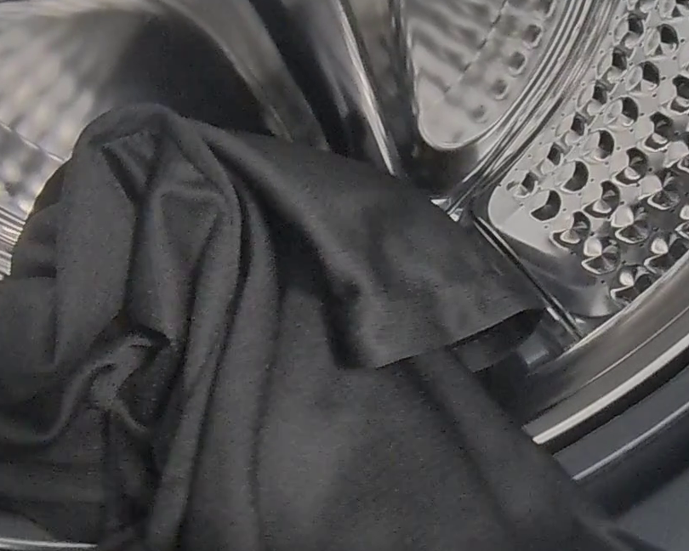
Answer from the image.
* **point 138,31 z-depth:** 20.4cm.
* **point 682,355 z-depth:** 10.8cm.
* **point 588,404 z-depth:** 11.6cm.
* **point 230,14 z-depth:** 20.2cm.
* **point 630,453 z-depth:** 10.1cm.
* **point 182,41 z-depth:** 20.9cm.
